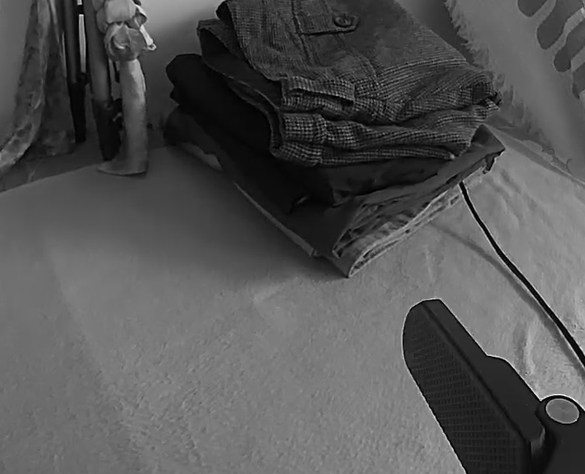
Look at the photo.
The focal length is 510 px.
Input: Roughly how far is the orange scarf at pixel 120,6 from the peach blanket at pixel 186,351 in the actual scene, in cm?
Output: 27.9 centimetres.
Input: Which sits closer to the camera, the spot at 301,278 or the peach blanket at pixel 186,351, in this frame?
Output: The peach blanket at pixel 186,351.
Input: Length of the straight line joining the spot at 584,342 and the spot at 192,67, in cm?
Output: 42.1 centimetres.
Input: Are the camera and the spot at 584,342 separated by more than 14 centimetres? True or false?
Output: True.
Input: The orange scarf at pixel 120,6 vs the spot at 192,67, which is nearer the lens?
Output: The orange scarf at pixel 120,6.
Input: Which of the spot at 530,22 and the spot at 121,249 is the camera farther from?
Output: The spot at 530,22.
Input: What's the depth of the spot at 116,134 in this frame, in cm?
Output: 44.8 centimetres.
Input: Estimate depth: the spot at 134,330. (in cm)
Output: 32.2 centimetres.
